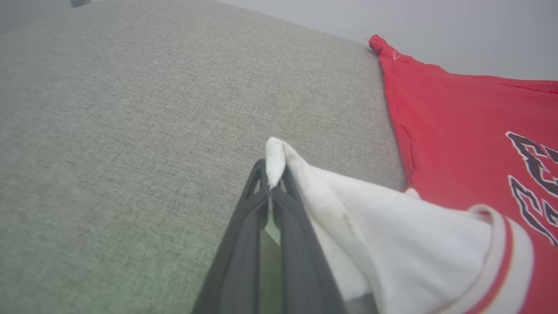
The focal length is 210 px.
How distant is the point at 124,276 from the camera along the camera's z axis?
0.091 m

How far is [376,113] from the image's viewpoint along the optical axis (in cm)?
18.8

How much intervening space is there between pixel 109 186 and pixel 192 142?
49 millimetres

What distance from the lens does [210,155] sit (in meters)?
0.132

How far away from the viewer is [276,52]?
9.10 inches

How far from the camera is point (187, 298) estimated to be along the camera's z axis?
9.0 centimetres

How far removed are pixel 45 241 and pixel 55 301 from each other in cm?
2.8

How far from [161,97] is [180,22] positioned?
14.4 centimetres

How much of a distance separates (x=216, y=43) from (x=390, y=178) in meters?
0.206

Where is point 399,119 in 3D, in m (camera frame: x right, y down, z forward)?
(0.106, -0.027, 0.182)

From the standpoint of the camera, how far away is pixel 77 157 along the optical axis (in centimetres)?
11.7

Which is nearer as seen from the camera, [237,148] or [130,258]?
[130,258]

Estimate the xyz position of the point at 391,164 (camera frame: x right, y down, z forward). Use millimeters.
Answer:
(82, 10, 152)

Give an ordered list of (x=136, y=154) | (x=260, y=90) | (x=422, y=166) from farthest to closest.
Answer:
1. (x=260, y=90)
2. (x=422, y=166)
3. (x=136, y=154)

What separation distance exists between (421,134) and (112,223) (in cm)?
22.0

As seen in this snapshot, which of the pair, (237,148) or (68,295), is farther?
(237,148)

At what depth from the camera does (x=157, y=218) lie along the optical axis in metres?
0.106

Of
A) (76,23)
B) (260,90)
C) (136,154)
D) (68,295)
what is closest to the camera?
(68,295)

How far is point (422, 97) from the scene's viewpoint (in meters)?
0.216

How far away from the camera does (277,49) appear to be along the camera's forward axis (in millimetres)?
238

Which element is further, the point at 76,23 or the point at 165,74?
the point at 76,23

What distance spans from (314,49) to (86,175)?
0.248 metres

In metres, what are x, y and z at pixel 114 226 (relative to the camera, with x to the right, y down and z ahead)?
(-0.078, 0.037, 0.101)
